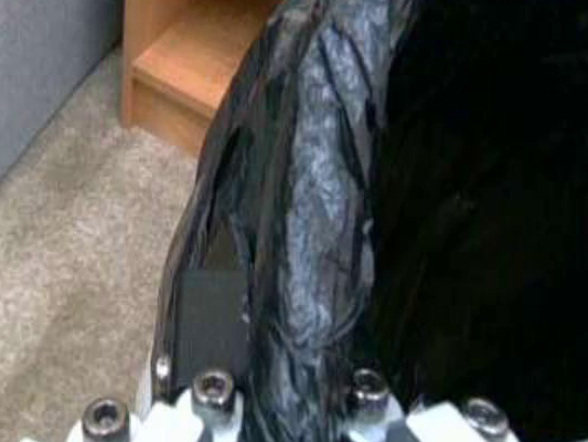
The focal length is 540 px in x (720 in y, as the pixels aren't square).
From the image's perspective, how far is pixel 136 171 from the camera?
61.0 centimetres

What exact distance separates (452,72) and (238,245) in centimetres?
11.3

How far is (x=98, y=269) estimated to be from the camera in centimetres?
51.2

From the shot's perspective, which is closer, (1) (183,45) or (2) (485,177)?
(2) (485,177)

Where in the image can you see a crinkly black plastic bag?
(317, 196)

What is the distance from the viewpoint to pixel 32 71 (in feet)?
1.75

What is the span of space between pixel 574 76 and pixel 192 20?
54.5 cm

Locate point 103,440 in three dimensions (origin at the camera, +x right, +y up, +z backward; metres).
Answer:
(-0.032, -0.027, -0.085)

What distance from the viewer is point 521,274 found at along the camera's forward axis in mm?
259

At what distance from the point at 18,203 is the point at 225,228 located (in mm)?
481

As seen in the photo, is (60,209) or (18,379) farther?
(60,209)

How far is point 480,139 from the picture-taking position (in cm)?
23.0

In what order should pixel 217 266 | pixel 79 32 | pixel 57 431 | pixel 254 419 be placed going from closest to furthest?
1. pixel 254 419
2. pixel 217 266
3. pixel 57 431
4. pixel 79 32

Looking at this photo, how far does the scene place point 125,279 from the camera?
20.28 inches

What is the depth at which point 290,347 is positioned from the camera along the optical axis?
0.317 feet

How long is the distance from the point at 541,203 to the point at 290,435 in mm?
189

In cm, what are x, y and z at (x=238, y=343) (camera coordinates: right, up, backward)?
(-1.1, -1.8, -10.6)

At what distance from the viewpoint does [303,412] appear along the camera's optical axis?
94 millimetres
